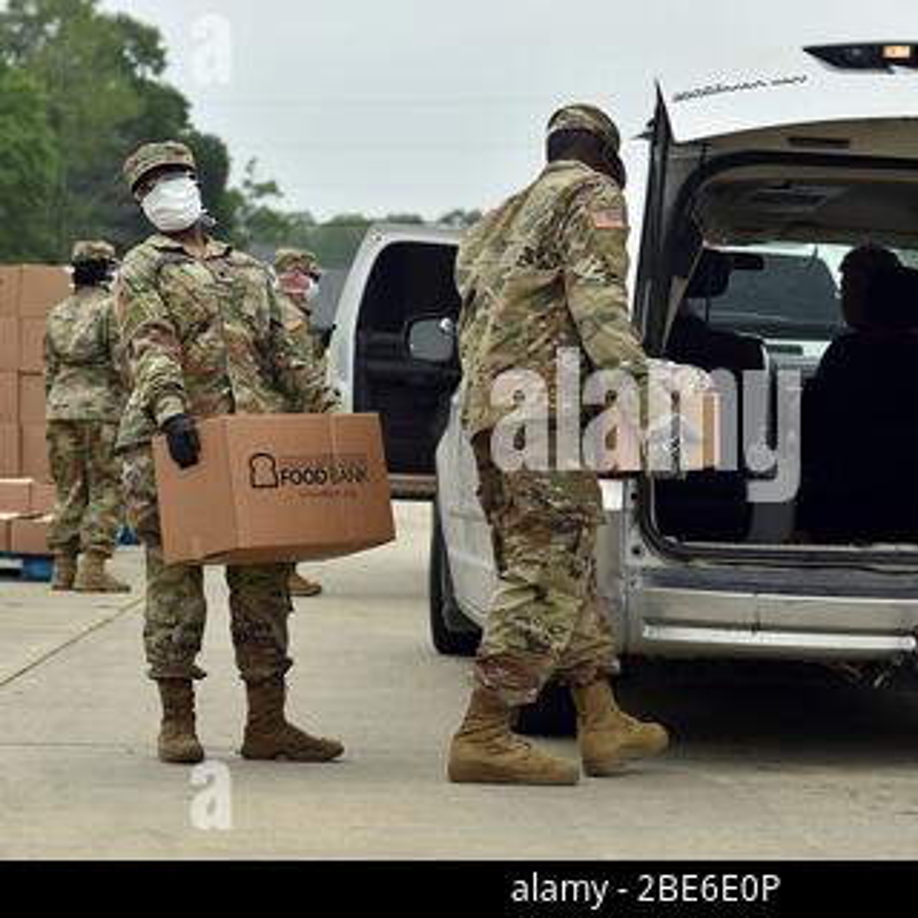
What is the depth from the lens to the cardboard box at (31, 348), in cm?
1756.2
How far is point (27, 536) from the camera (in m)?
14.445
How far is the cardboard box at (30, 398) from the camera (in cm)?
1767.2
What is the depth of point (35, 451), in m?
17.797
